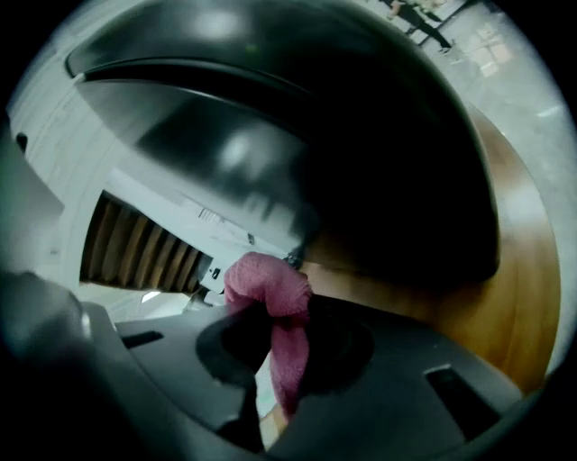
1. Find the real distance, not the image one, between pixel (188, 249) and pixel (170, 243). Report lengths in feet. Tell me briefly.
It's about 1.4 ft.
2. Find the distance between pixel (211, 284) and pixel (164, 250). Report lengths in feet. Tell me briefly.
Approximately 3.7 ft.
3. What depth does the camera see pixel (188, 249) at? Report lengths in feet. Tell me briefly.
Estimated at 7.3 ft.
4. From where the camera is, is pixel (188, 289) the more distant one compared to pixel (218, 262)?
yep
